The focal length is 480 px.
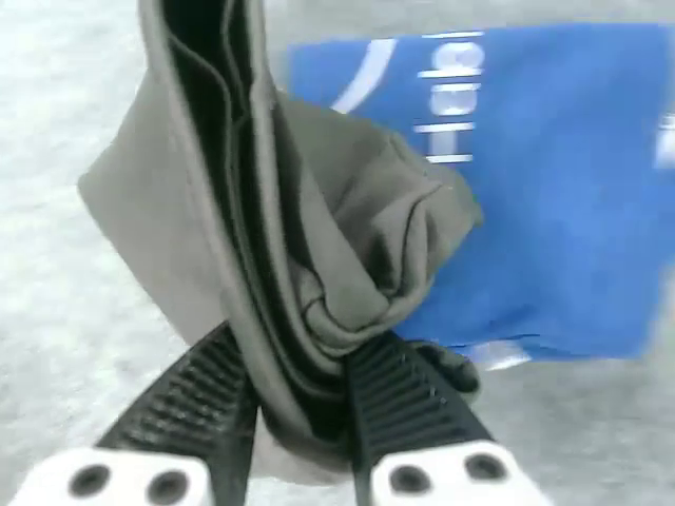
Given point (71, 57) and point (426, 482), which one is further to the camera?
point (71, 57)

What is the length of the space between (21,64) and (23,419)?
175 millimetres

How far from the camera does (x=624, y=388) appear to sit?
0.765ft

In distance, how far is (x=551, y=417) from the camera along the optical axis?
23.7 centimetres

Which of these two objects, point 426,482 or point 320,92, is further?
point 320,92

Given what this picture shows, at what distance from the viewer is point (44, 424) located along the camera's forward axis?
248 millimetres

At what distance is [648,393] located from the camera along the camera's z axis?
233 millimetres

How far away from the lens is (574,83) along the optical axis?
19.2 cm

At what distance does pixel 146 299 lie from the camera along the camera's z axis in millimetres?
234

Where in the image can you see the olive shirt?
(306, 221)

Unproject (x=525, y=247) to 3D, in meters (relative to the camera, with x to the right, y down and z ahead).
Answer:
(0.082, 0.000, 0.203)

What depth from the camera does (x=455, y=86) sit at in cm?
19.7

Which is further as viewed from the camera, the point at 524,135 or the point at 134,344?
the point at 134,344

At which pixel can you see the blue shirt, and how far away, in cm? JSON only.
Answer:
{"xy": [526, 190], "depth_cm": 20.0}

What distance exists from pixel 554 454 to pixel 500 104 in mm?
173

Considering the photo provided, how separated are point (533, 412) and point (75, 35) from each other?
278mm

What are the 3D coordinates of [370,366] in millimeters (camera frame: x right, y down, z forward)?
(9, 27, 107)

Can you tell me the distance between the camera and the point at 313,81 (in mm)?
201

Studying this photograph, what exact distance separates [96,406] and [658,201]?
277mm
